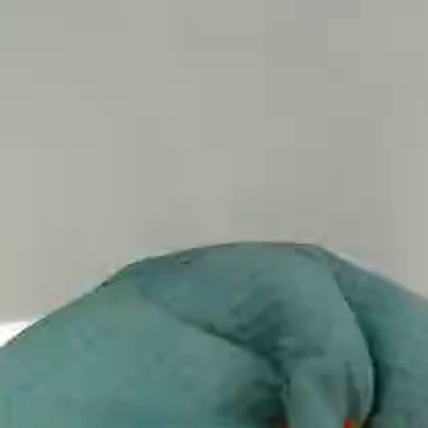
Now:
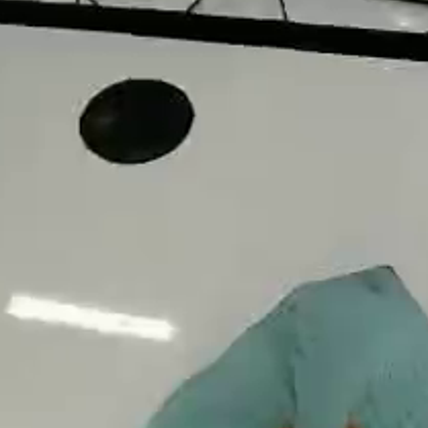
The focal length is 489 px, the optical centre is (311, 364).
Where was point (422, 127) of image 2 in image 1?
[17, 34]
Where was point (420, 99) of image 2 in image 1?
out of view
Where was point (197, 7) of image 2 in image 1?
out of view
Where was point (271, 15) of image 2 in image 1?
out of view
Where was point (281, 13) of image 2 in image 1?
out of view
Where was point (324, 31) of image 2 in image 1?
out of view
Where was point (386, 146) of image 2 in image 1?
out of view
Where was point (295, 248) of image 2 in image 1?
out of view
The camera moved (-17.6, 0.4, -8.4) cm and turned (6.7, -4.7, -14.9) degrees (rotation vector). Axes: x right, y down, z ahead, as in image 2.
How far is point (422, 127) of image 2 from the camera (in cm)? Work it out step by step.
Same point in image 1: (17, 34)
Lens distortion: small
Without the rotation = (17, 34) rotated by (-6.7, 4.7, 14.9) degrees = (164, 70)
Parallax in x = 164 - 422 = -258 px
Pixels from centre = 164 - 311 = -147 px
Depth = (focal length × move right - pixels from centre × move ahead) / parallax = (489 × (-17.6) - (-147) × (-8.4)) / (-258) = (-8606.4 - 1234.8) / (-258) = -9841.2 / (-258) = 38.1 cm
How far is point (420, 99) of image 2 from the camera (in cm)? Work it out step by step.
Same point in image 1: out of view, so can't triangulate
Estimated depth ≈ 39.1 cm
